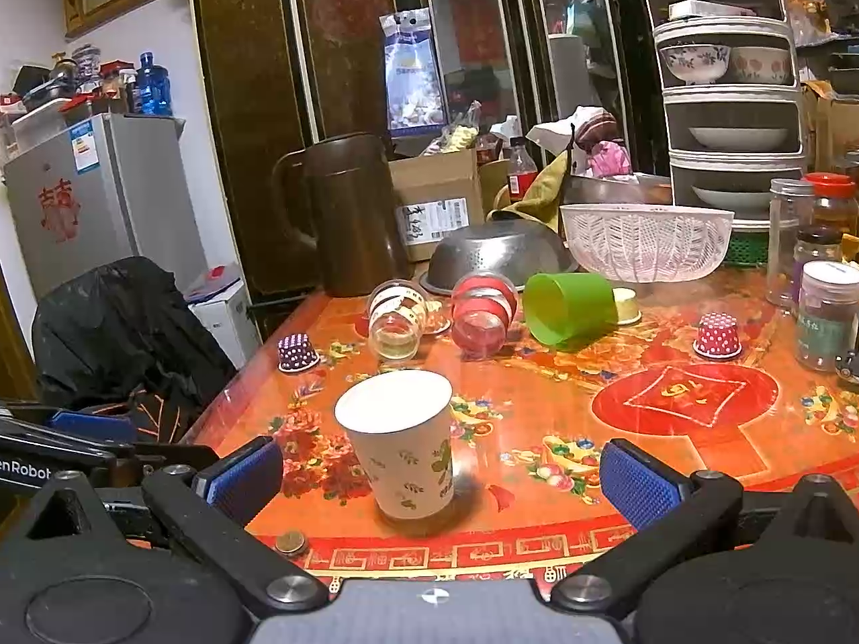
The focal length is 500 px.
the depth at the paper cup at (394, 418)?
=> It's roughly 10.6 in from the lens.
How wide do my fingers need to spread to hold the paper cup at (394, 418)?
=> It measures about 2.2 in.
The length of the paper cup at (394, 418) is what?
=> 3.6 in.
